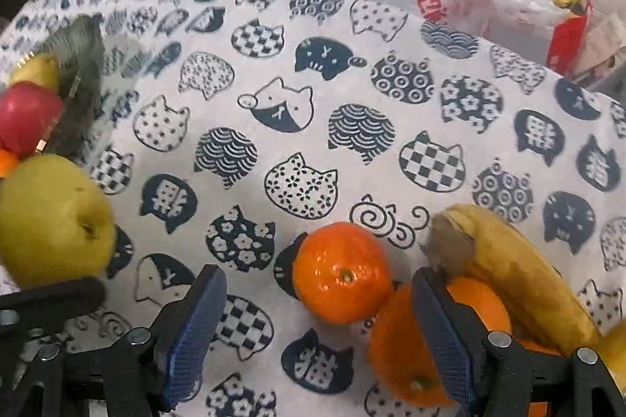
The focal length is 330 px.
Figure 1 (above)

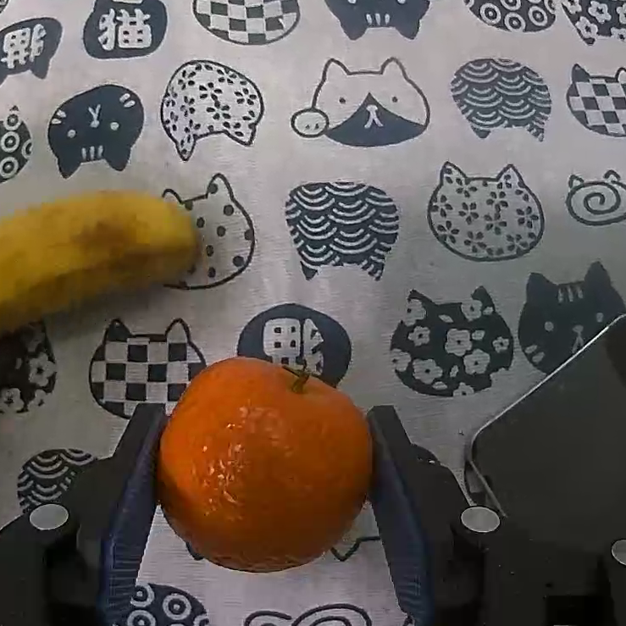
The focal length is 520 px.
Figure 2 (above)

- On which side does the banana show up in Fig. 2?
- left
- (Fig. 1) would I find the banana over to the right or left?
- right
